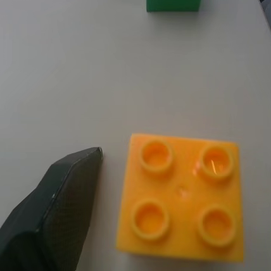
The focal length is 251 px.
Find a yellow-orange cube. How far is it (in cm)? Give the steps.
Position in the image: (180, 197)
Edges: (178, 258), (190, 139)
Size in the image = sqrt((190 - 178)^2 + (258 - 139)^2) = 120 px
True size: about 3.4 cm
Depth = focal length * true size / size in the image = 251 * 3.4 / 120 = 7.1 cm
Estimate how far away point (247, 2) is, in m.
0.15
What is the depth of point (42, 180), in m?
0.07
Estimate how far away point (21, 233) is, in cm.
5.5
